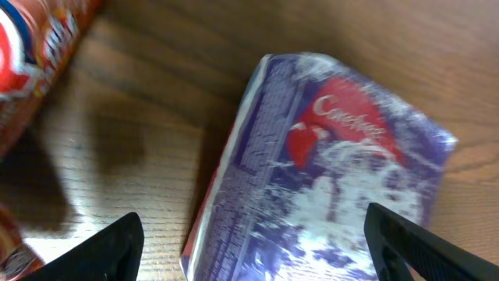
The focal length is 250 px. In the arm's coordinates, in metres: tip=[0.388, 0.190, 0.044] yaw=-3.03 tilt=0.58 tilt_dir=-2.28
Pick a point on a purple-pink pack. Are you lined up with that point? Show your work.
Purple-pink pack: at (335, 149)
Going straight down, the gripper lands at: (242, 228)
Gap right in the picture: about 0.038 m
Gap up in the picture: about 0.031 m
Picture right, in the arm's axes = (cos(yaw), sin(yaw)) = (cos(-3.03), sin(-3.03)) = (-0.994, -0.111)
Picture up, in the arm's axes = (-sin(yaw), cos(yaw)) = (0.111, -0.994)
Move = gap right * picture right + gap up * picture up = 0.038 * (-0.994, -0.111) + 0.031 * (0.111, -0.994) = (-0.034, -0.035) m
New position = tip + move = (0.388, 0.190) + (-0.034, -0.035) = (0.354, 0.155) m
Distance to move = sqrt((-0.034)^2 + (-0.035)^2) = 0.049 m
Lined up (within 0.02 m)? 0.049 >= 0.02, so no
